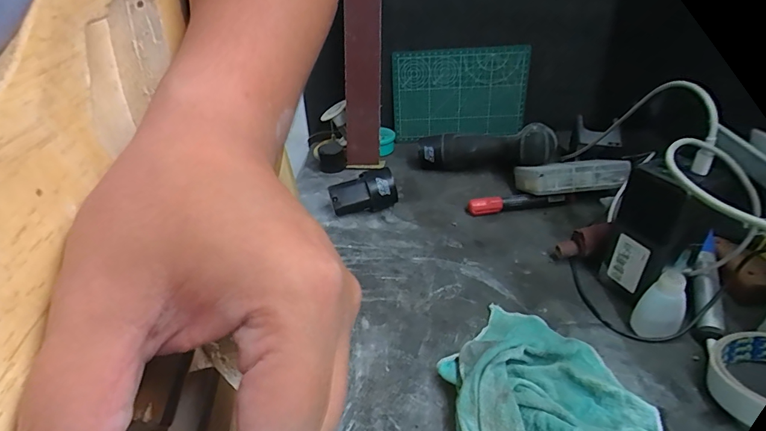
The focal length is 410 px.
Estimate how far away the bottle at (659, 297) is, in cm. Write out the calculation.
Edge pixels: (690, 251), (641, 337)
Real size ≈ 8.1 cm
Size in the image = √((690 − 641)² + (337 − 251)²) = 99 px
Distance from the camera = focal length × real size ÷ size in the image = 410 × 8.1 ÷ 99 = 33.5 cm
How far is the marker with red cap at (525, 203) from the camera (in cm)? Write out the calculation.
Edge pixels: (466, 209), (570, 195)
Real size ≈ 13.2 cm
Size in the image = √((570 − 466)² + (209 − 195)²) = 105 px
Distance from the camera = focal length × real size ÷ size in the image = 410 × 13.2 ÷ 105 = 51.5 cm
